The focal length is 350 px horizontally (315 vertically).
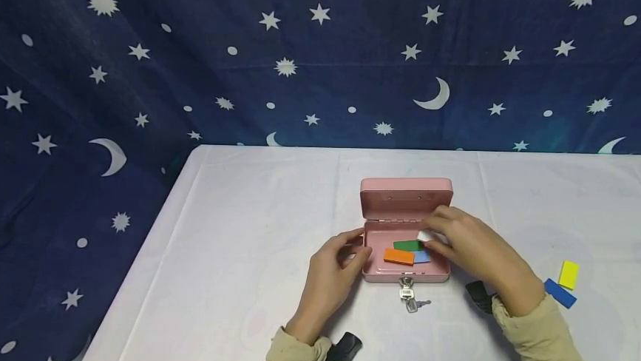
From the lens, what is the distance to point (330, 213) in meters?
0.590

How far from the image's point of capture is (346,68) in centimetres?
53.9

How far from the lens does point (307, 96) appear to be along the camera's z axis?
594mm

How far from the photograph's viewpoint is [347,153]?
2.181ft

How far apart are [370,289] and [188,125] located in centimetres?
49.8

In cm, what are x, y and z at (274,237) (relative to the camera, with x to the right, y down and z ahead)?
(-7.4, 10.3, 58.0)

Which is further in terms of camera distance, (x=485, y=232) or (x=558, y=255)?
(x=558, y=255)

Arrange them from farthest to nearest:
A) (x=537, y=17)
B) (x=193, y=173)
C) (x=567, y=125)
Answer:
(x=193, y=173) → (x=567, y=125) → (x=537, y=17)

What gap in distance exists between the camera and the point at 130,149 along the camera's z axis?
0.632 metres

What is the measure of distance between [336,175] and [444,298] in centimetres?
29.4

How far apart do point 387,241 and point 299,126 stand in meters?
0.284

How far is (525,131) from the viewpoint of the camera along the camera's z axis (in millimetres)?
580

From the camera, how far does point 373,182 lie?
18.52 inches

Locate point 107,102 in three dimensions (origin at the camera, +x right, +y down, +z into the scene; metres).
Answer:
(-0.320, -0.132, 0.576)

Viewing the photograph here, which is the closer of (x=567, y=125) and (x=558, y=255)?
(x=558, y=255)

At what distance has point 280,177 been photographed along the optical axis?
0.651 m

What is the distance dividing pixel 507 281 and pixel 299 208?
0.353m

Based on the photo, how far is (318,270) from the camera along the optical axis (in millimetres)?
455

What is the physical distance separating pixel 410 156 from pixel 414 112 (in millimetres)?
105

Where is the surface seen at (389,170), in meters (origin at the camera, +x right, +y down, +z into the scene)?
(0.129, -0.021, 0.628)

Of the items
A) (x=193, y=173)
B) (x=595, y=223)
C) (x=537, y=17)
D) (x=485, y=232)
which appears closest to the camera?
(x=485, y=232)

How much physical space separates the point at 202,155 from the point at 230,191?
0.126 meters

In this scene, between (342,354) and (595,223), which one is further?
(595,223)
